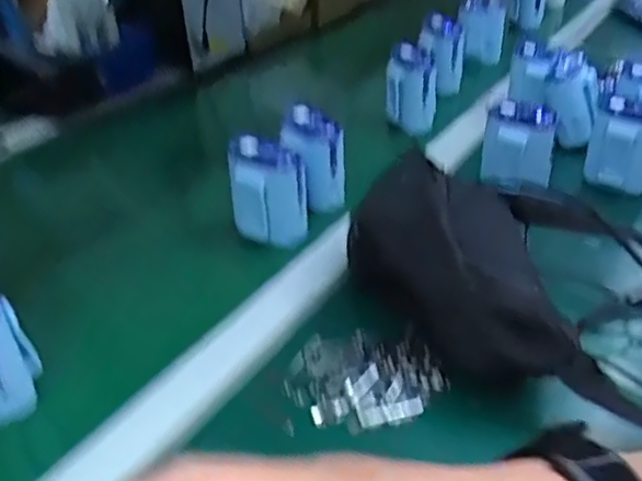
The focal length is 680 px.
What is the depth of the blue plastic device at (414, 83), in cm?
80.8
